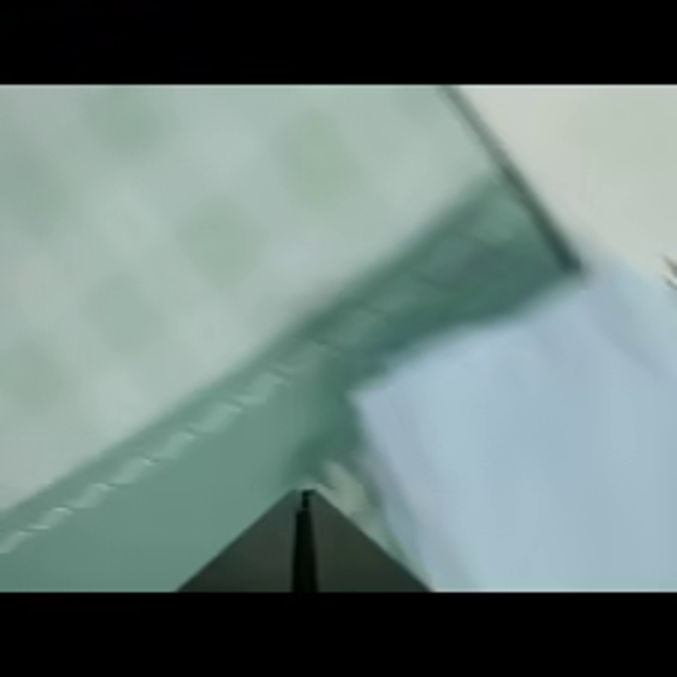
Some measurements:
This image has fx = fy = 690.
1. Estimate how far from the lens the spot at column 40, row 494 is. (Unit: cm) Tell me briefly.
47.1 cm or so.
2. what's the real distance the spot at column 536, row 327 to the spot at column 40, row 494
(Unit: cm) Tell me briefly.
33.8 cm or so.
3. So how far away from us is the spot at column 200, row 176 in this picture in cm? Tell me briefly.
About 43.5 cm from the camera.
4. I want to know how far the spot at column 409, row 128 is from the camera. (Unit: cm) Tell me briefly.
41.7 cm.
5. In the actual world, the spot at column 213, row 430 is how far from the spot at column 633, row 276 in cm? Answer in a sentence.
I'd say 26.8 cm.
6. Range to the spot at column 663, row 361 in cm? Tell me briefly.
Close to 39.1 cm.
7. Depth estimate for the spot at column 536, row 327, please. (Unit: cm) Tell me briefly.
Close to 40.4 cm.
